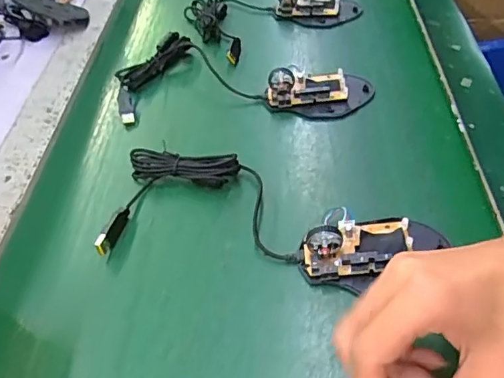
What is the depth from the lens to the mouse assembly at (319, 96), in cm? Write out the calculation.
Edges: (264, 91), (373, 97)
True size across the line of sight ≈ 11.0 cm
Size in pixels = √((373 - 264)² + (97 - 91)²) = 109 px
Focal length ≈ 510 px
Depth = focal length · true size / size in pixels = 510 · 11.0 / 109 = 51.5 cm
